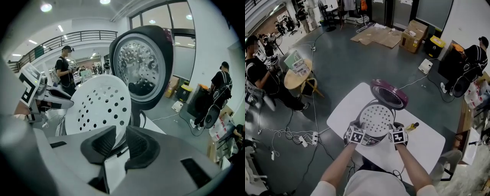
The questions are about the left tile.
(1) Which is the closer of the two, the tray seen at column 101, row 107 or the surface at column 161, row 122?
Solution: Pretty sure it's the tray seen at column 101, row 107.
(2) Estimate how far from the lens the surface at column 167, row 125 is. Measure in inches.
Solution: Depth: 39.3 in.
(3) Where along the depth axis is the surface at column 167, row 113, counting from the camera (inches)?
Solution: Close to 49.0 in.
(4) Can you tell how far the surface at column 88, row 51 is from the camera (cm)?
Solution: It's about 325.3 cm away.
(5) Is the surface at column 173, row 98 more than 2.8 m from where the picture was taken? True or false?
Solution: false
